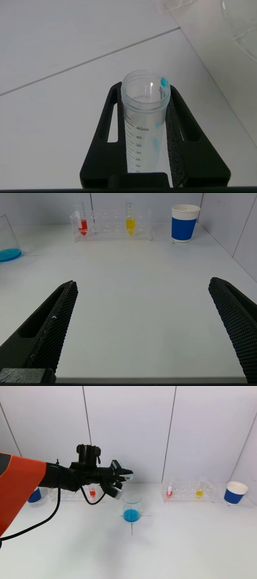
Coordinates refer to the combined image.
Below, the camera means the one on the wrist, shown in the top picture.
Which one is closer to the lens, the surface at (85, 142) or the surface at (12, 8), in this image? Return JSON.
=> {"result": "surface at (85, 142)"}
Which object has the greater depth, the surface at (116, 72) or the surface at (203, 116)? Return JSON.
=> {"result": "surface at (116, 72)"}
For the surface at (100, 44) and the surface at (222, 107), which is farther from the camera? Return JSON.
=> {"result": "surface at (100, 44)"}
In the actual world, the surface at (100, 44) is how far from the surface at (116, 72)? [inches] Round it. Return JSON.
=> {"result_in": 4}
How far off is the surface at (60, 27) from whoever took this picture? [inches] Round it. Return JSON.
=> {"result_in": 18}
